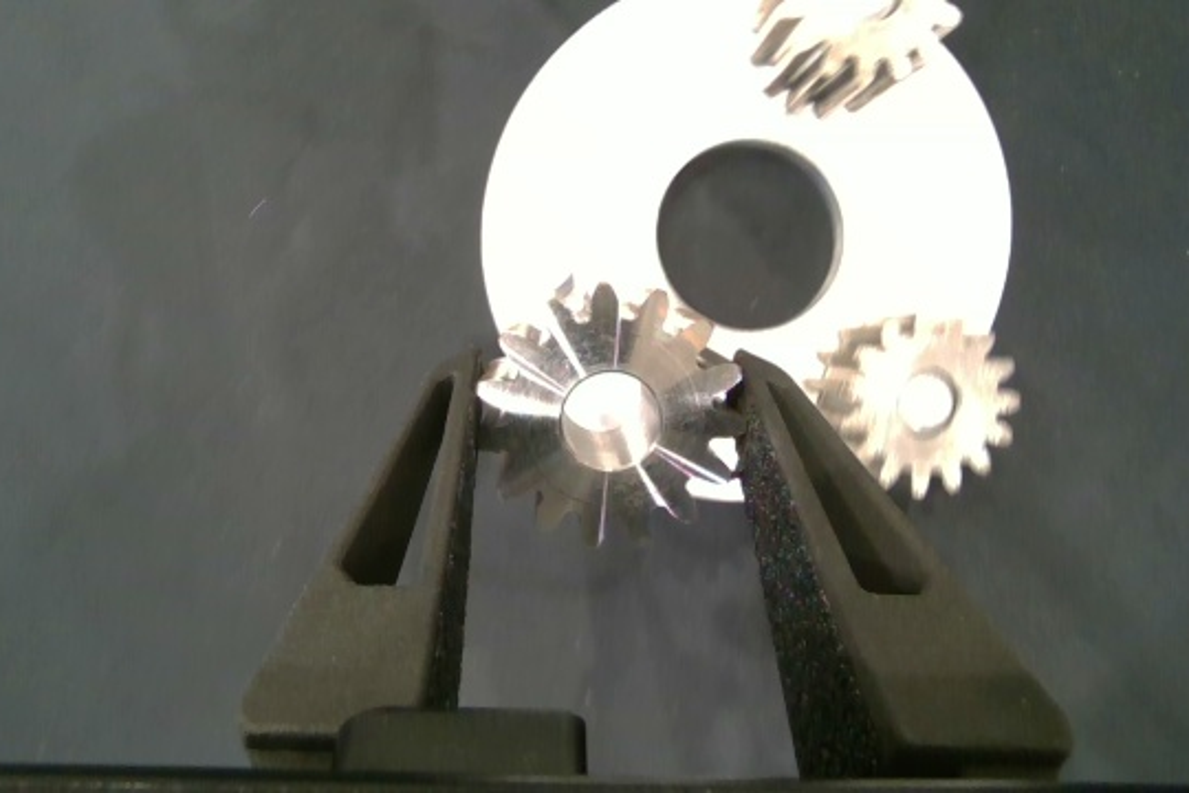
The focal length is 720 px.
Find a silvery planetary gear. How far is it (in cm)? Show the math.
Pixel: (912, 397)
Edge pixels: (870, 326), (985, 473)
Size in the image = sqrt((985 - 870)^2 + (473 - 326)^2) = 187 px
Physical size: about 4.5 cm
Distance = focal length * physical size / size in the image = 720 * 4.5 / 187 = 17.3 cm
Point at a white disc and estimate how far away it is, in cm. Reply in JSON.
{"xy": [644, 95], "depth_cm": 18.7}
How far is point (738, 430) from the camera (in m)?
0.113
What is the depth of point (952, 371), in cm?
16.7
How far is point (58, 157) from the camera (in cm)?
19.2
